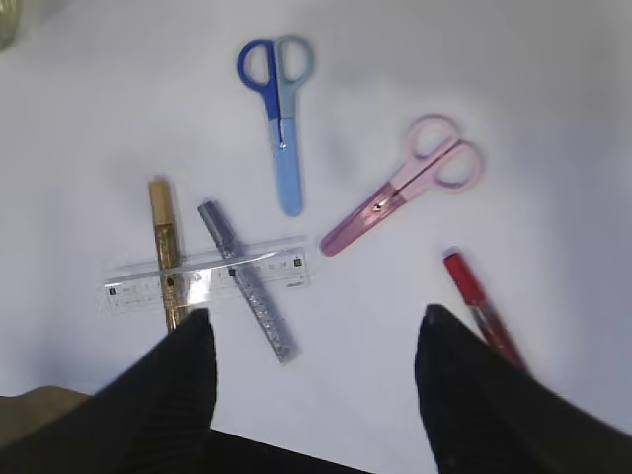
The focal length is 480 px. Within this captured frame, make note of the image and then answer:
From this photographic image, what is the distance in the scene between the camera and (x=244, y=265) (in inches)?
13.80

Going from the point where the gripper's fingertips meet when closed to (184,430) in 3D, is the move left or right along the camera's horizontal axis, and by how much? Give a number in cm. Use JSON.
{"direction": "left", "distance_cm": 2.5}

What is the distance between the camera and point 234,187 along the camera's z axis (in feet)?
1.157

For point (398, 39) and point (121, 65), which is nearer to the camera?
point (398, 39)

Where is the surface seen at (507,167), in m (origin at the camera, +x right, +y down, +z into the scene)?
(0.119, -0.032, 0.306)

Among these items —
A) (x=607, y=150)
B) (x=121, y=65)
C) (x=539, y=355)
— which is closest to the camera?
(x=607, y=150)

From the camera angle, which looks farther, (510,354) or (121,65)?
(121,65)

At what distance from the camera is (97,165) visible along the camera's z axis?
37.8cm

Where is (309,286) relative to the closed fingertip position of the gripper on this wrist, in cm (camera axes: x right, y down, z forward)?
(-0.5, 2.4, 22.8)

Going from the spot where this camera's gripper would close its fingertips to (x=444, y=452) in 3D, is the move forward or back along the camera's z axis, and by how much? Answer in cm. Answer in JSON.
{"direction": "back", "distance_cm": 2.0}

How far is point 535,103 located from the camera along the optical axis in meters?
0.297

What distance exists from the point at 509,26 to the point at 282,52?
14.4cm

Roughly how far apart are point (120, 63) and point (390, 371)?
298 millimetres

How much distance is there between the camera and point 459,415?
9.1 centimetres

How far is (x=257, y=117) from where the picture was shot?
0.341 metres

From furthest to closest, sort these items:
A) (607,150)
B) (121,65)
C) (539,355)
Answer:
1. (121,65)
2. (539,355)
3. (607,150)

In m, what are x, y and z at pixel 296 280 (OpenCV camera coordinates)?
(-0.016, 0.046, 0.351)

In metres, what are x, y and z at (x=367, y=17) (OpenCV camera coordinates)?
(0.032, -0.130, 0.315)

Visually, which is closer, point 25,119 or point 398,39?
point 398,39

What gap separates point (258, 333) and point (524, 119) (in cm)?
23.5

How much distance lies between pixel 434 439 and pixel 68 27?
0.388 metres

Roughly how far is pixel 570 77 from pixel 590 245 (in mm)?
102

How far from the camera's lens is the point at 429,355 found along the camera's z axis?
0.108 metres

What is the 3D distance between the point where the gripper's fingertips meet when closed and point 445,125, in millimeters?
219

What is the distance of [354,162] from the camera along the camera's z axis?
329 mm

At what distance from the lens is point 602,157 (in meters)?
0.292

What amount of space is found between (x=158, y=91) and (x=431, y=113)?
0.197m
